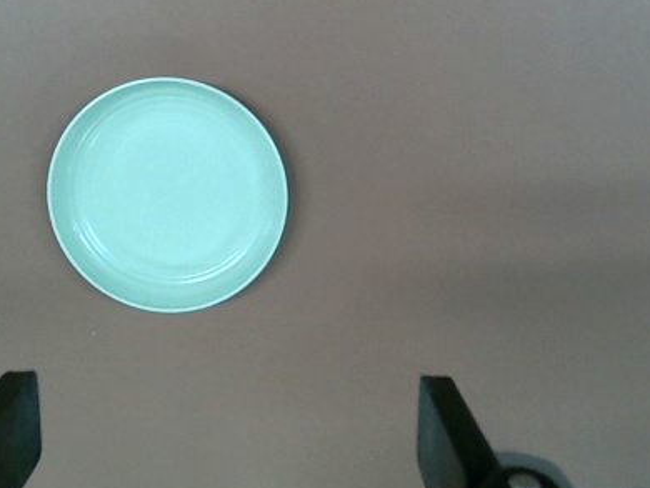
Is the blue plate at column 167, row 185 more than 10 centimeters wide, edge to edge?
yes
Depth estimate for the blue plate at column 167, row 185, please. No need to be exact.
0.55 meters
